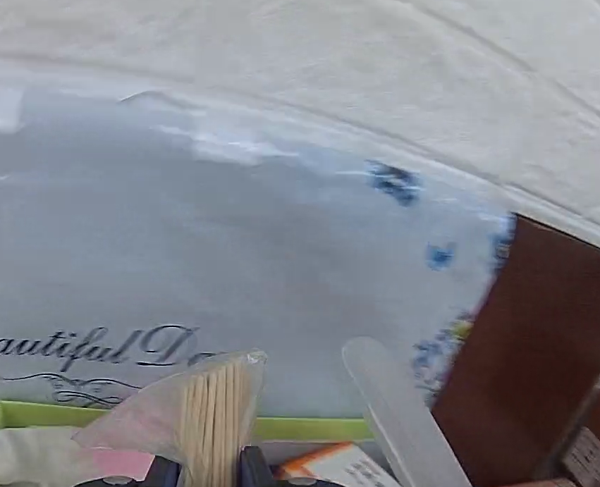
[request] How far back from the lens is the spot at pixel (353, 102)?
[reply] around 271 millimetres
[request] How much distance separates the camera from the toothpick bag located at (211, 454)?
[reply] around 135 millimetres
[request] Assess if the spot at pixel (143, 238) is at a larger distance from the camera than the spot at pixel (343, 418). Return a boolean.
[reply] false
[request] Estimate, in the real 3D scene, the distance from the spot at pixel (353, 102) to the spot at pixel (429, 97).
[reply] around 48 millimetres
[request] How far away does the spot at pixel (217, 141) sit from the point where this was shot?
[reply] around 233 millimetres
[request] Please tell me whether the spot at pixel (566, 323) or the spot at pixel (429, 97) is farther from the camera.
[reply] the spot at pixel (566, 323)
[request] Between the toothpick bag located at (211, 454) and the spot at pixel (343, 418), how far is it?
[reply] around 207 millimetres
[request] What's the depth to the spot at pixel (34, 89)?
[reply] around 203 millimetres
